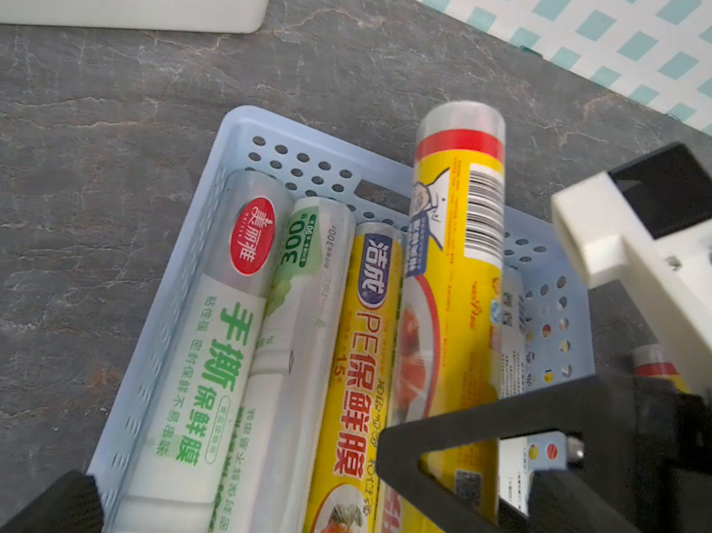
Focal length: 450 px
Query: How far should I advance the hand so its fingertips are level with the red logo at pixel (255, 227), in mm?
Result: Approx. 194 mm
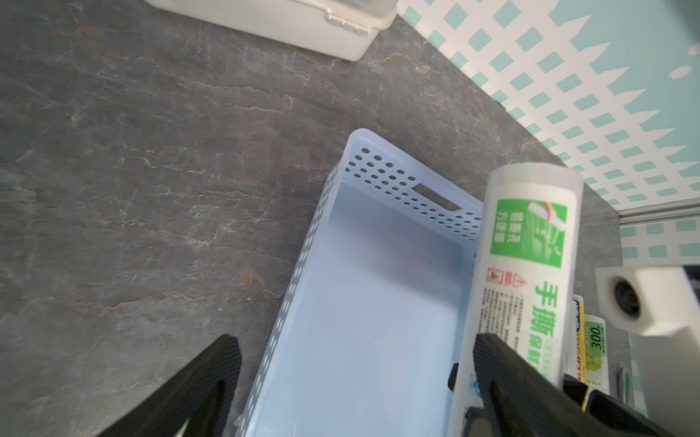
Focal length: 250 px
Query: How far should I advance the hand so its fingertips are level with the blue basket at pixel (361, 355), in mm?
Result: Approx. 110 mm
